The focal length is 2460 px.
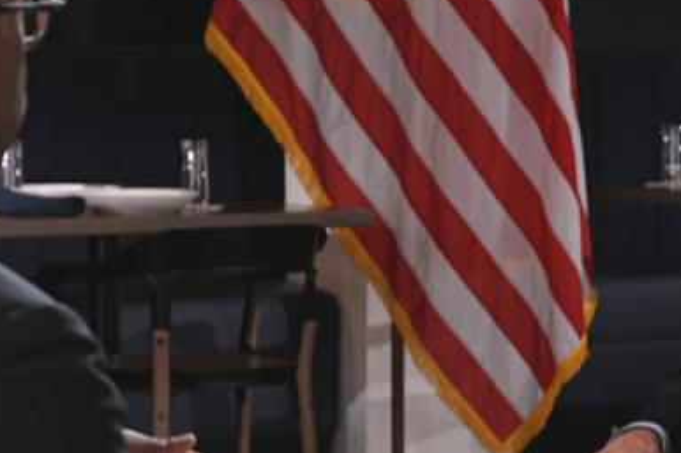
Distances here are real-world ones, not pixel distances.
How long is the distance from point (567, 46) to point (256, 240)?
1234mm

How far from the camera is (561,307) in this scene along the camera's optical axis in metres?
6.03

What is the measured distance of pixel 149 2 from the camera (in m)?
7.06

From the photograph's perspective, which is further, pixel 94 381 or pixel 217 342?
pixel 217 342

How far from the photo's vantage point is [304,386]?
5.51 meters

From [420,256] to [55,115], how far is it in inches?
44.7

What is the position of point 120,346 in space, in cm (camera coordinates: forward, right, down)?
(600, -54, 29)

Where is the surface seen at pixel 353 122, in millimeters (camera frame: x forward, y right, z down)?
(5889, 32, -248)

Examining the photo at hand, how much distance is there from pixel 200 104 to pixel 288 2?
0.93m

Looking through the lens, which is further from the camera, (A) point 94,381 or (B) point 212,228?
(B) point 212,228

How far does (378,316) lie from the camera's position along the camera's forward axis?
6.39 meters

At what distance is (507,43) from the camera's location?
19.6 ft

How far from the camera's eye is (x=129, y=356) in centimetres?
554

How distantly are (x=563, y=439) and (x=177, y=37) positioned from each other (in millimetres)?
1604

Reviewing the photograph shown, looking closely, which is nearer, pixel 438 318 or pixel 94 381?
pixel 94 381

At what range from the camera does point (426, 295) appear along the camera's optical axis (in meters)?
5.95

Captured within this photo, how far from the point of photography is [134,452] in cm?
195

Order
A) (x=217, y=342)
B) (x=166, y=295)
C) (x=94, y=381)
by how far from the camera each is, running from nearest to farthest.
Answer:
(x=94, y=381)
(x=166, y=295)
(x=217, y=342)

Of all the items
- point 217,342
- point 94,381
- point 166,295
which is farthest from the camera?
point 217,342

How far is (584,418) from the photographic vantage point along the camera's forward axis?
6843 millimetres

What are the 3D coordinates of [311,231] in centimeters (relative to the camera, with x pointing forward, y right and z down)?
(533, -6, 1)

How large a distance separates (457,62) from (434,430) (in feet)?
3.58

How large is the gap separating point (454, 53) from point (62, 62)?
117 centimetres
